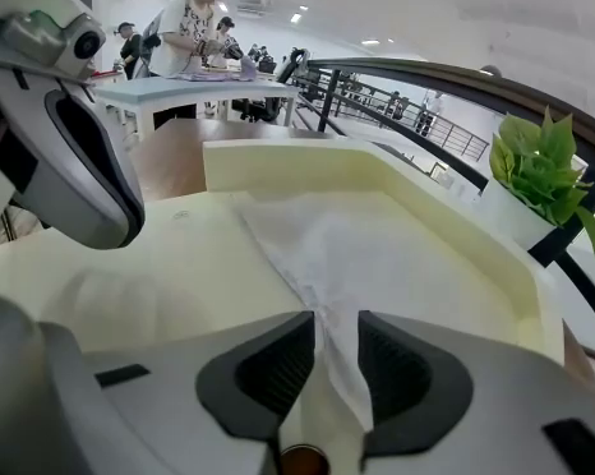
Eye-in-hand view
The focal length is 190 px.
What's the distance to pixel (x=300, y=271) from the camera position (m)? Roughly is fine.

0.15 meters

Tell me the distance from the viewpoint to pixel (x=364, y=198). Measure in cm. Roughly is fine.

23 centimeters

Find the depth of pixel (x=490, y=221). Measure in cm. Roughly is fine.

16 centimeters

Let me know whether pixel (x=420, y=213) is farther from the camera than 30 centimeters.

No

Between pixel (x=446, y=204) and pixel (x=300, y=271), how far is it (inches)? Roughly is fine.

7 inches

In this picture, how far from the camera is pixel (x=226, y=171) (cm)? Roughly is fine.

18 centimeters

